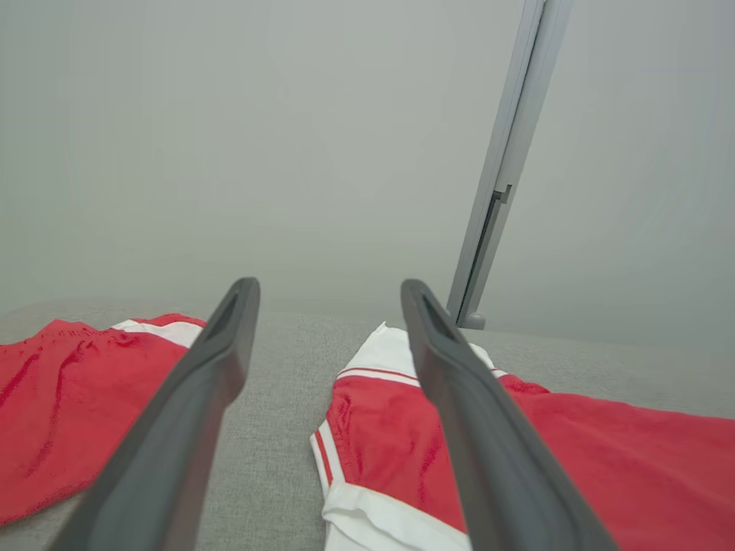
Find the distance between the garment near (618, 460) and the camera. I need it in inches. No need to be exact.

11 inches

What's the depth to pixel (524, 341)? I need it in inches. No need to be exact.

18 inches

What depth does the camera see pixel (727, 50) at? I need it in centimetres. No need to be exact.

61 centimetres

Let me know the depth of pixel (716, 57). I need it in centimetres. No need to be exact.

61 centimetres

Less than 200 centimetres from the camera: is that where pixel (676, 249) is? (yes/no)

Yes

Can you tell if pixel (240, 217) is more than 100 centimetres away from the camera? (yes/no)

No

